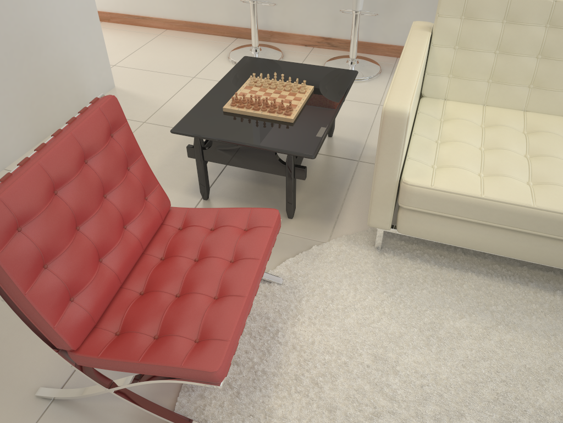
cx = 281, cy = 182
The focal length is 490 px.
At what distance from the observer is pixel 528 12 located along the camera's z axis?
216 centimetres

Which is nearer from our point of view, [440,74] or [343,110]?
[440,74]

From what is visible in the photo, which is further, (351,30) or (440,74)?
(351,30)

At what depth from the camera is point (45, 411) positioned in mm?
1630

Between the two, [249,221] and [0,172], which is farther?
[0,172]

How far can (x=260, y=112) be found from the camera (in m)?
2.33

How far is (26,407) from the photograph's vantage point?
1637 mm

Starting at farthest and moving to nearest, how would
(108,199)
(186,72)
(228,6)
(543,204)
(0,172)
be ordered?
(228,6), (186,72), (0,172), (543,204), (108,199)

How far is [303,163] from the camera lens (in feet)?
9.03

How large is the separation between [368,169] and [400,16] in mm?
1644

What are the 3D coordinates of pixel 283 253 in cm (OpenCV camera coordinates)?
(1, 32, 220)

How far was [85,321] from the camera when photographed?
1.45 meters

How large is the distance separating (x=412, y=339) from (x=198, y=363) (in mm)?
885

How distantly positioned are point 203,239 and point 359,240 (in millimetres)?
803

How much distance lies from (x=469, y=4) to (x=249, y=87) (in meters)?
1.12

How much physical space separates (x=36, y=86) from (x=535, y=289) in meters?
2.80

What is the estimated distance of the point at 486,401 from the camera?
163 cm

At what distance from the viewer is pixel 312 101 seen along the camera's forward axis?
2.46 meters

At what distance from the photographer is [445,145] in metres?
2.10

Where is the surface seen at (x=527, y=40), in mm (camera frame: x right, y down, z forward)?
(1113, -642, 2201)

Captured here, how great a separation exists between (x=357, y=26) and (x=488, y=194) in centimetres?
208

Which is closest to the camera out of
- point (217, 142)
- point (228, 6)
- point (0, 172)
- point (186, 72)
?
point (217, 142)

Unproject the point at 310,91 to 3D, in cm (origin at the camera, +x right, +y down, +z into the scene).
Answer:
(15, -47, 250)
